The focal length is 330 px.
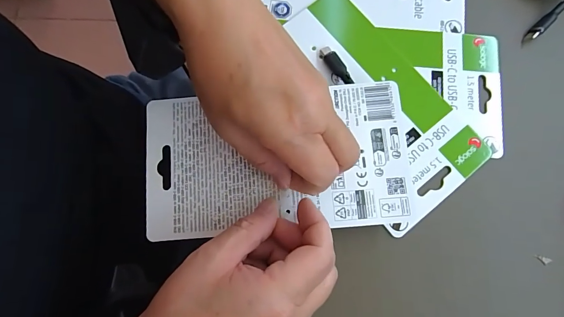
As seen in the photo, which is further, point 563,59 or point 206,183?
point 563,59

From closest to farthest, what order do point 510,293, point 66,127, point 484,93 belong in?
1. point 510,293
2. point 484,93
3. point 66,127

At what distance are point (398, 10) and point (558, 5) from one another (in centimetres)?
12.3

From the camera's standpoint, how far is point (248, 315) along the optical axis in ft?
0.510

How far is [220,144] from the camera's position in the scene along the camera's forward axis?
23.6 cm

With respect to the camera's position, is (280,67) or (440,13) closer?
(280,67)

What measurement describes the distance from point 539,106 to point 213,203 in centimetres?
25.9

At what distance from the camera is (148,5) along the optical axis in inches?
7.99

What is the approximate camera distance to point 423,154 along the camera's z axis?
247 mm

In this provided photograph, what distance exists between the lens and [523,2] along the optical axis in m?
0.282

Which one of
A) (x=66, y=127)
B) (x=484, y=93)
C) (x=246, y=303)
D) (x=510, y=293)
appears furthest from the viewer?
(x=66, y=127)

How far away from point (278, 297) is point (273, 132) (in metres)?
0.081

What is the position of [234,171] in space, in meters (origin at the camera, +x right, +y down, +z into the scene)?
(-0.033, 0.009, 0.232)

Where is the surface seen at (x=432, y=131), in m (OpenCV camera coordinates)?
(0.112, -0.020, 0.251)

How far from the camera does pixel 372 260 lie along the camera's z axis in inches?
9.11

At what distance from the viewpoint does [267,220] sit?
0.673ft

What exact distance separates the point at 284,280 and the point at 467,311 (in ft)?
0.476

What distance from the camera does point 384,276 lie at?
0.229 m

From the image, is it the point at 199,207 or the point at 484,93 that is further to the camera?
the point at 484,93

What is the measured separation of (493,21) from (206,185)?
0.895 feet

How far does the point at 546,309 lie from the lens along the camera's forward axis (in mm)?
223

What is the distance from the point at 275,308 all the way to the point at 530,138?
0.232 meters

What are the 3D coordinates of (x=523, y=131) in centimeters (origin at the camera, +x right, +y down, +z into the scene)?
(18.6, -2.0, 25.8)
